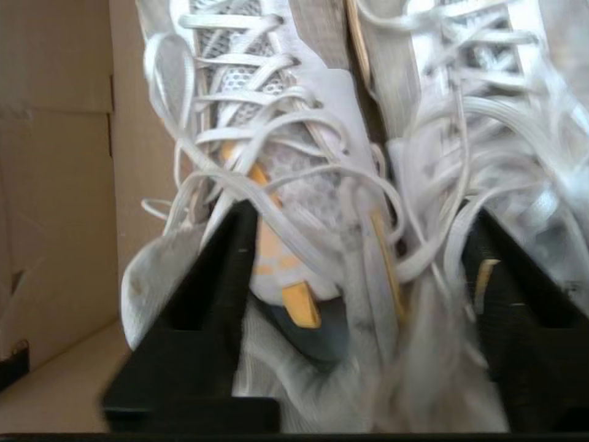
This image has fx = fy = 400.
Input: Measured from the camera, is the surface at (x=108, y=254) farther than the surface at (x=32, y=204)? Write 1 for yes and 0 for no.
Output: 1
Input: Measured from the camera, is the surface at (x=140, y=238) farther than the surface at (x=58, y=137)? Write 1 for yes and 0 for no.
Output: 1
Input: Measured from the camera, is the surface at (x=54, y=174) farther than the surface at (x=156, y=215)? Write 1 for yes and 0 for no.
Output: 0
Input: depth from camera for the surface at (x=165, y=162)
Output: About 27.6 centimetres
